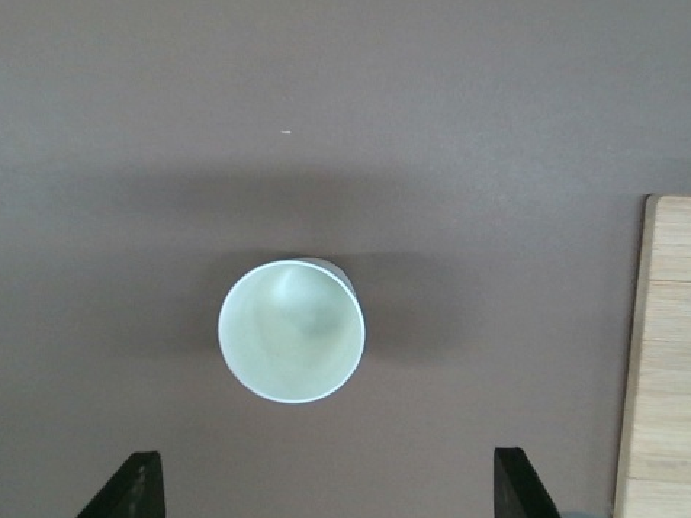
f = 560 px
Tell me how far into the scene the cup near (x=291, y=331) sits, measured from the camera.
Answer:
36.9 cm.
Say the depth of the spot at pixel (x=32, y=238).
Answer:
37.9 cm.
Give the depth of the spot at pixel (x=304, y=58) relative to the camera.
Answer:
34.8 cm.
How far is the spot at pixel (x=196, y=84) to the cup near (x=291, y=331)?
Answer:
16.8 cm.
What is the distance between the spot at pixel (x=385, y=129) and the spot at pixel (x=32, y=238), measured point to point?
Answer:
24.4 cm.
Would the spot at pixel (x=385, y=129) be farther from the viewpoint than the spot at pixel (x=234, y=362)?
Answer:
Yes.
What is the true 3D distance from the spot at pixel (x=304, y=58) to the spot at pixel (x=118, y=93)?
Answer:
12.1 cm.
